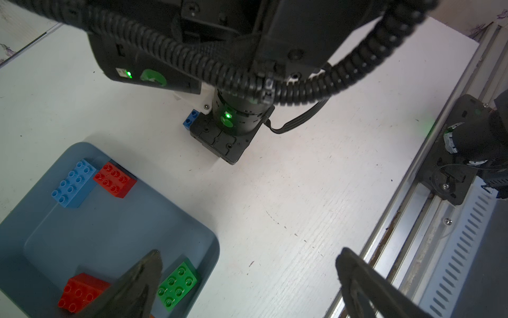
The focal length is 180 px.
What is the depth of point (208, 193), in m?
0.290
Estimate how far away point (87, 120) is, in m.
0.323
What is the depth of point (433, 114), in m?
0.334
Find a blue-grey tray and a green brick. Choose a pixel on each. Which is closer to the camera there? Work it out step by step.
Blue-grey tray: pixel (110, 229), depth ≈ 27.3 cm
Green brick: pixel (178, 284), depth ≈ 23.6 cm
Depths: 23.6 < 27.3
Answer: green brick
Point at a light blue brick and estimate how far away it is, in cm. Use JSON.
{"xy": [72, 182], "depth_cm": 27.2}
